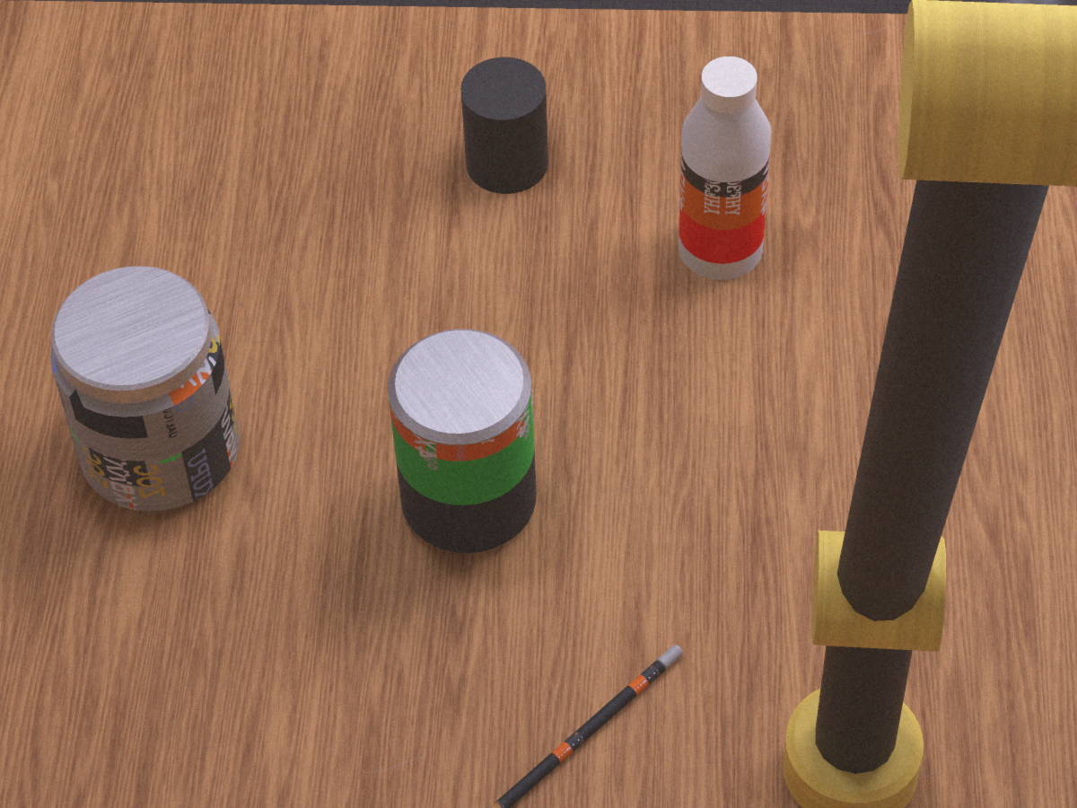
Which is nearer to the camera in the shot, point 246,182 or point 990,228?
point 990,228

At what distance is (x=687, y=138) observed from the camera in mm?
1434

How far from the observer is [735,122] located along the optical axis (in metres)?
1.413

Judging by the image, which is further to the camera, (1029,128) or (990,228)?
(990,228)

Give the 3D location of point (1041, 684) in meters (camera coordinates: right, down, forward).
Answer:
(0.260, 0.145, 1.344)

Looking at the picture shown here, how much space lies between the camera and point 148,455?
1372 mm

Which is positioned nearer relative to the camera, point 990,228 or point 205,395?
point 990,228

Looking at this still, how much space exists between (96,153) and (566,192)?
0.288m

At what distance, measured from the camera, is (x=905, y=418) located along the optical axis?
0.939 m

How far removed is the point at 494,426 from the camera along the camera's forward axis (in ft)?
4.314

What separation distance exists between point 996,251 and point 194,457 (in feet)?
2.213

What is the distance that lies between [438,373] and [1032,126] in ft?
2.098

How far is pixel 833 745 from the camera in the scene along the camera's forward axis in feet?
4.151

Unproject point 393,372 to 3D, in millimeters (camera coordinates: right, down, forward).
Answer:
(-75, -16, 1338)

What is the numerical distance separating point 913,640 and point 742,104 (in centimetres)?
36.5

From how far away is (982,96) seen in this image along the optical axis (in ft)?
2.382

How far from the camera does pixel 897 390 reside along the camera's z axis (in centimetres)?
92.5

